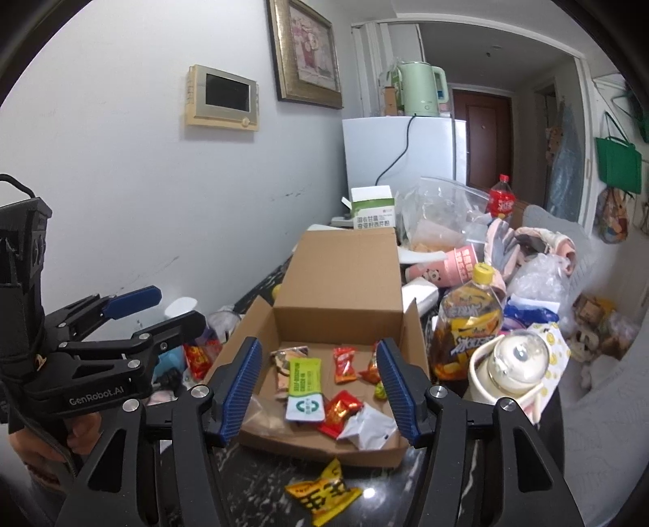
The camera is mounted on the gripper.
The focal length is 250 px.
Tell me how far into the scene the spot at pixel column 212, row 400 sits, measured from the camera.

~7.6 cm.

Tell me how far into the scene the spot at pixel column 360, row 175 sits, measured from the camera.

~99.0 cm.

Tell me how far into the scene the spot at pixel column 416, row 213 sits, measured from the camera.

~61.0 cm.

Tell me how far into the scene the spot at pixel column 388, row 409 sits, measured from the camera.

~33.0 cm.

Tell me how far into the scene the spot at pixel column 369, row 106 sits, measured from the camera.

~130.3 cm.

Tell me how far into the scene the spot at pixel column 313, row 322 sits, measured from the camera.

~44.8 cm.

